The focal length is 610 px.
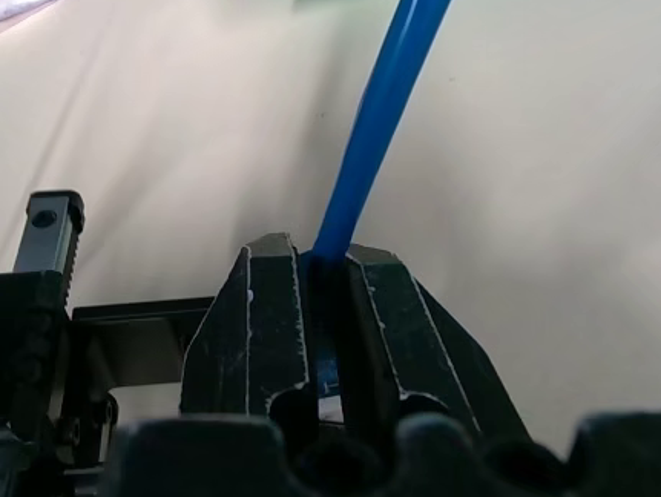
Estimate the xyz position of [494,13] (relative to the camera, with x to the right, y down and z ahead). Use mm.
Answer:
(44, -64, 169)

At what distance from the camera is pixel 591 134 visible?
0.142 m

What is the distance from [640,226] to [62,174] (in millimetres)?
206

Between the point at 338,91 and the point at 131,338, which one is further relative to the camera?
the point at 338,91

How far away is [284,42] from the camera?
0.681 ft

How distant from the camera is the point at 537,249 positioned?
136 mm

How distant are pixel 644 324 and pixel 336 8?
0.138 meters

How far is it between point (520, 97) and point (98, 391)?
0.405 feet

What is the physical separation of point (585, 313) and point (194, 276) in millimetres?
109

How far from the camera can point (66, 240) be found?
13.1cm

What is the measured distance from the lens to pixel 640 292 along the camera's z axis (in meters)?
0.124

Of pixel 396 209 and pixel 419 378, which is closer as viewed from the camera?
pixel 419 378

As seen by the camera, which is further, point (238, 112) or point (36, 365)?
point (238, 112)

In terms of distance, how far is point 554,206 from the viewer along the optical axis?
139 mm

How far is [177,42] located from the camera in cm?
23.9

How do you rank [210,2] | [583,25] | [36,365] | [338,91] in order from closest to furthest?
[36,365] < [583,25] < [338,91] < [210,2]

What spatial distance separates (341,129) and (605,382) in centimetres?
9.8

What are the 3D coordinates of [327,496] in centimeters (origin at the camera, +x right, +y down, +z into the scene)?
(0.0, 2.2, 5.3)

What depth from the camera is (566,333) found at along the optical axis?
0.126m

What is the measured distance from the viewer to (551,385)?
122 millimetres

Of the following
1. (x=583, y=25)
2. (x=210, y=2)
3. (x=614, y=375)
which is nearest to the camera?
(x=614, y=375)

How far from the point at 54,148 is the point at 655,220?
0.223 metres

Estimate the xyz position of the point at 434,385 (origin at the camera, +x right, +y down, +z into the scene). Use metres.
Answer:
(0.012, 0.016, 0.071)
